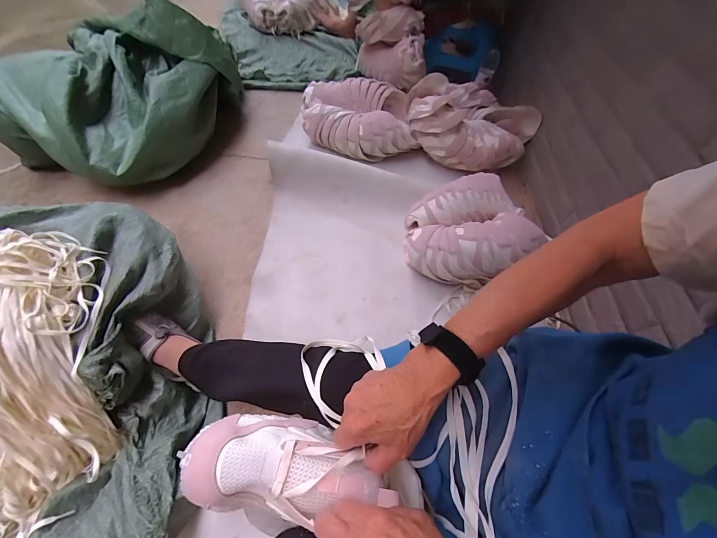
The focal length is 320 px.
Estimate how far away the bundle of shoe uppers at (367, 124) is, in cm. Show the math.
Edge pixels: (301, 119), (407, 119)
Physical size ≈ 37.2 cm
Size in the image = 407 − 301 = 106 px
Distance from the camera = focal length × physical size / size in the image = 320 × 37.2 / 106 = 112.3 cm
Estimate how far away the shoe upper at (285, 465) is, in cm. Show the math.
Edge pixels: (177, 454), (423, 505)
Physical size ≈ 26.5 cm
Size in the image = √((423 − 177)² + (505 − 454)²) = 251 px
Distance from the camera = focal length × physical size / size in the image = 320 × 26.5 / 251 = 33.8 cm
